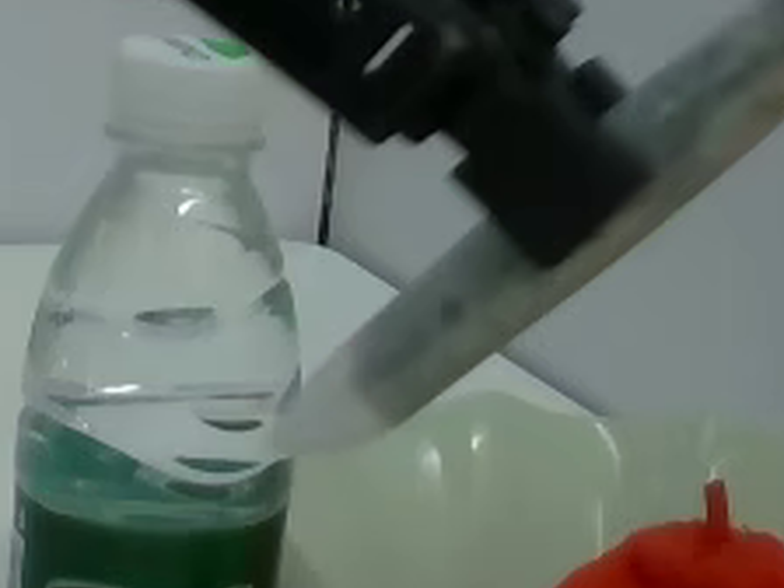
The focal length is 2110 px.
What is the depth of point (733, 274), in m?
0.72
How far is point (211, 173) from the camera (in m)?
0.43
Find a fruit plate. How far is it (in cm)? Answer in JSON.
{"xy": [435, 533], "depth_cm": 58.7}
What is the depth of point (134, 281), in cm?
43.3
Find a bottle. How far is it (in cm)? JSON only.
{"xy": [162, 351], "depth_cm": 43.2}
